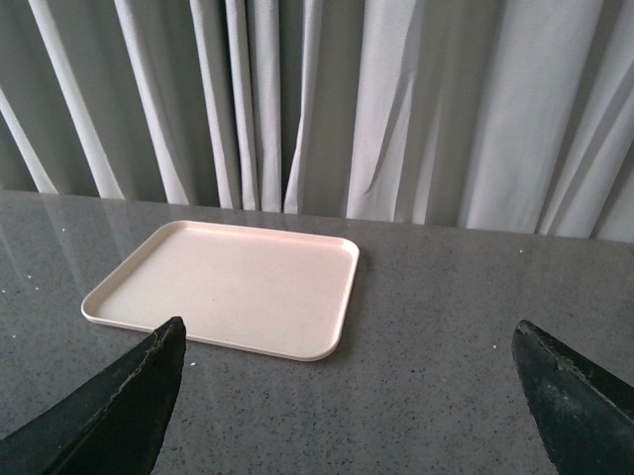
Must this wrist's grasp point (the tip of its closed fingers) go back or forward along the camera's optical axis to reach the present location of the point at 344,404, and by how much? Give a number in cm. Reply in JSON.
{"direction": "forward", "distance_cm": 25.2}

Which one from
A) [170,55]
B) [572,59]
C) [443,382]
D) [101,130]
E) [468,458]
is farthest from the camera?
[101,130]

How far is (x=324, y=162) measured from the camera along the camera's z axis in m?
0.62

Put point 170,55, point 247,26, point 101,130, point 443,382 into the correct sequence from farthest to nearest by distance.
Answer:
point 101,130, point 170,55, point 247,26, point 443,382

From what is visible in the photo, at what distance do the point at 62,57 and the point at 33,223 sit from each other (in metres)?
0.26

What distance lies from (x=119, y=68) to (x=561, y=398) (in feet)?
2.28

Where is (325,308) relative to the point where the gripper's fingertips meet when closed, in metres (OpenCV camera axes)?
(0.001, 0.054, 0.359)

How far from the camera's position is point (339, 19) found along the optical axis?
0.49 meters

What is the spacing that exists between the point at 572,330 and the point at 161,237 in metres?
0.54

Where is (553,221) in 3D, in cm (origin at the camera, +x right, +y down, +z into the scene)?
(34.2, -3.1, 56.8)

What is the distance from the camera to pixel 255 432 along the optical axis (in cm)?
32.9

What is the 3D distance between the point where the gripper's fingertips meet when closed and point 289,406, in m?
0.28

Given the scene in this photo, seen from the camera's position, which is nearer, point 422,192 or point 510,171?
point 510,171

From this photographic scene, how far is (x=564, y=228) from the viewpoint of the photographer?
22.67 inches

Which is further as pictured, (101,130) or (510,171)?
(101,130)

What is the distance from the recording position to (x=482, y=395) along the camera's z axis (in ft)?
1.18

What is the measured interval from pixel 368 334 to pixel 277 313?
10.5 cm

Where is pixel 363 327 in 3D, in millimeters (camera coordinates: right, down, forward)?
(50, 93, 434)

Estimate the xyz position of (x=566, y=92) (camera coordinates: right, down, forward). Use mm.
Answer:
(291, -176, 458)

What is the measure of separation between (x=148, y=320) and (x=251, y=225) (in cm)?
23.3

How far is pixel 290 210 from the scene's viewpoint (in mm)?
655

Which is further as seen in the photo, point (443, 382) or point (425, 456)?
point (443, 382)

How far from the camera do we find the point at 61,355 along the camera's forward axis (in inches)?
15.71

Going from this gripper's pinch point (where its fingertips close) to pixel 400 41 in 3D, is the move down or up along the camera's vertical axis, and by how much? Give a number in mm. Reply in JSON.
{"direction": "up", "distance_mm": 256}

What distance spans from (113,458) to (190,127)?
24.69 inches

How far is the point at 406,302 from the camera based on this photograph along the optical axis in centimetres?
46.9

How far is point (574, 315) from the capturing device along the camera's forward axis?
0.45 meters
